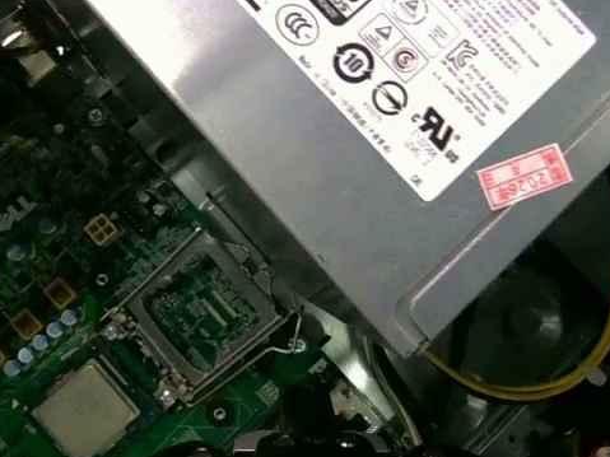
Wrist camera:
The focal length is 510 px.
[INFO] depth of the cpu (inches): 8
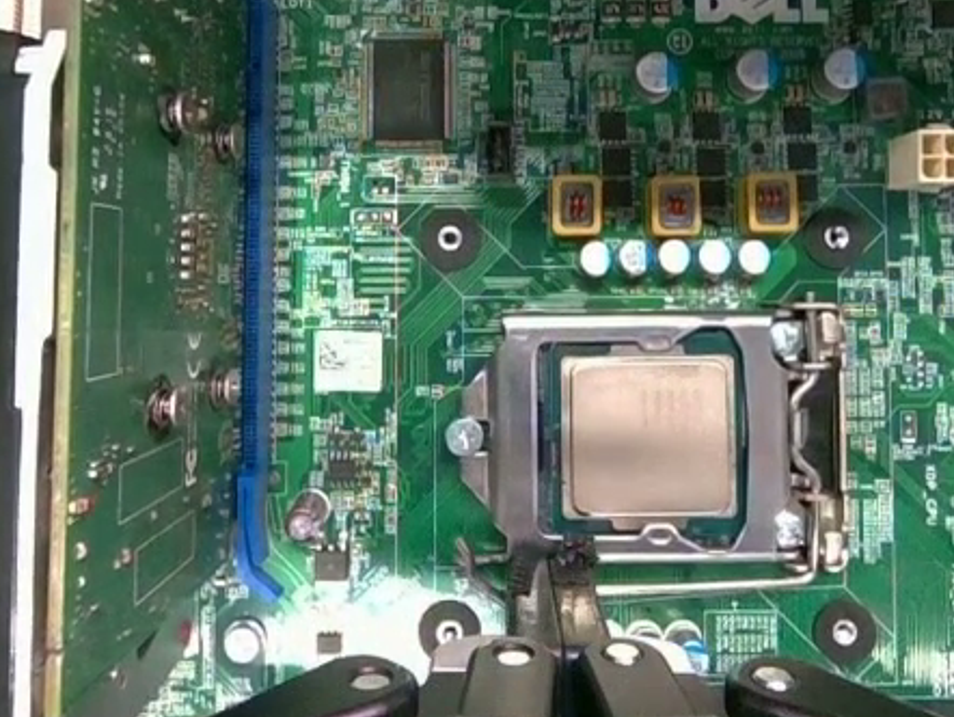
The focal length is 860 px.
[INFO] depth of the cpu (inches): 6
